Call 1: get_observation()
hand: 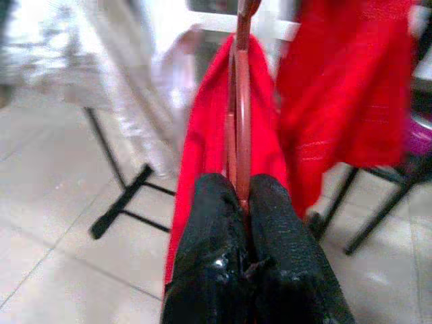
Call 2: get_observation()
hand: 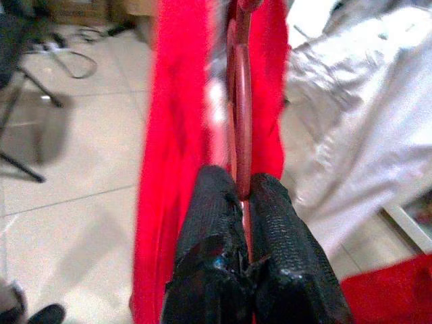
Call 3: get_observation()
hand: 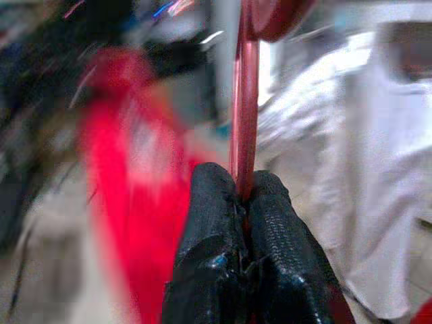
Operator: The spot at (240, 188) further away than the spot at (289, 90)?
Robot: No
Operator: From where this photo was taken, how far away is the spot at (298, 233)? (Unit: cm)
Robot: 6.4 cm
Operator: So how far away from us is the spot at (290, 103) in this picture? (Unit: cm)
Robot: 55.9 cm
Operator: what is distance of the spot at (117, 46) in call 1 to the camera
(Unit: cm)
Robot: 42.2 cm
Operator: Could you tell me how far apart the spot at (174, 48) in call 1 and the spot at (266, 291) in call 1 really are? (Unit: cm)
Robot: 31.2 cm
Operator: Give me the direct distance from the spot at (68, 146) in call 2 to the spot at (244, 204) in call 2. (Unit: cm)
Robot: 106.8 cm
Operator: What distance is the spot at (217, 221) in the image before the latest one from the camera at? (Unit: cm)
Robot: 6.6 cm
